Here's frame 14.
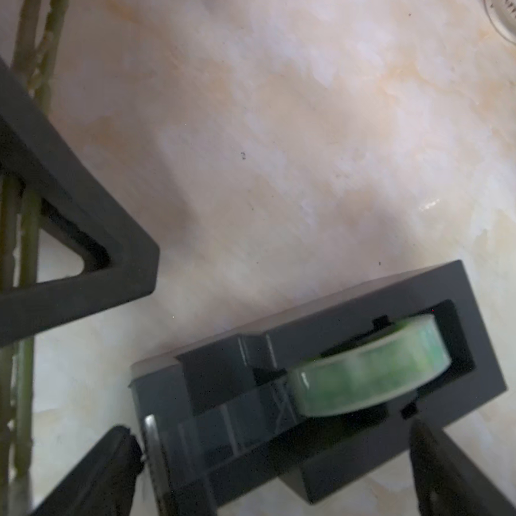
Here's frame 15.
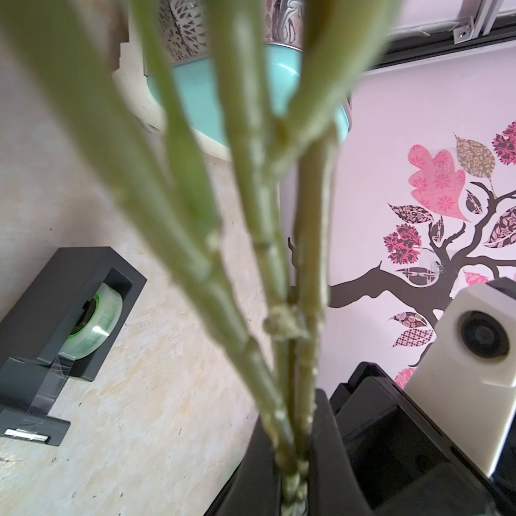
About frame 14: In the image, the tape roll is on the right.
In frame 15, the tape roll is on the left.
